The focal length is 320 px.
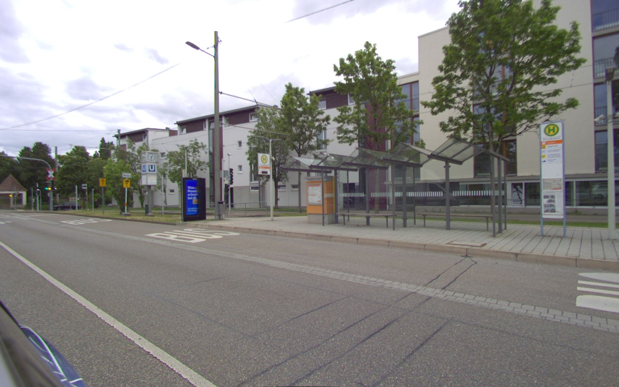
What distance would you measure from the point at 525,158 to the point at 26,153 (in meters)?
76.3

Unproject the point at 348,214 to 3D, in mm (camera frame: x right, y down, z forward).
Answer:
(1679, 830, 12496)

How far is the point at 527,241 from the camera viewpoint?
26.4 ft

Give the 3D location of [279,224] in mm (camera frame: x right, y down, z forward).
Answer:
(-1141, 1398, 14226)

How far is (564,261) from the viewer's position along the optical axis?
6.37 metres

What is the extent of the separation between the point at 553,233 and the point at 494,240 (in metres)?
2.29

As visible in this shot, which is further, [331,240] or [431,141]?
[431,141]

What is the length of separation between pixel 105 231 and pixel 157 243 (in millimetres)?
6980

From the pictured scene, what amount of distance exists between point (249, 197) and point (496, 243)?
29656mm

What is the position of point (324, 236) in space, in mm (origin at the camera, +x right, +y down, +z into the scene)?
(633, 1395, 10370)

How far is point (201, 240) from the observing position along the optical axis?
11.7 meters

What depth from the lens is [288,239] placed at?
10906 millimetres

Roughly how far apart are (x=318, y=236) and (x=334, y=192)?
3.72m

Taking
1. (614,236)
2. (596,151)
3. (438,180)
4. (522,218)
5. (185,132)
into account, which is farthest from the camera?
(185,132)

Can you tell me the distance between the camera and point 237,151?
120ft

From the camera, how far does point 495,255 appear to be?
7.14 meters

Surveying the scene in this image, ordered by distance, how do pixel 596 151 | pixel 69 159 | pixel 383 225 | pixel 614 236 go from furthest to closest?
pixel 69 159 > pixel 596 151 > pixel 383 225 > pixel 614 236

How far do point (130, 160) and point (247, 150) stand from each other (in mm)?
19977

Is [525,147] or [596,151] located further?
[525,147]

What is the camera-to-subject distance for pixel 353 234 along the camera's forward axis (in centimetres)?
1031

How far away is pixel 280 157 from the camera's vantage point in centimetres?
3391

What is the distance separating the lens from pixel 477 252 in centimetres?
740

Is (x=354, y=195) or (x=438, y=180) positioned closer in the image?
(x=354, y=195)
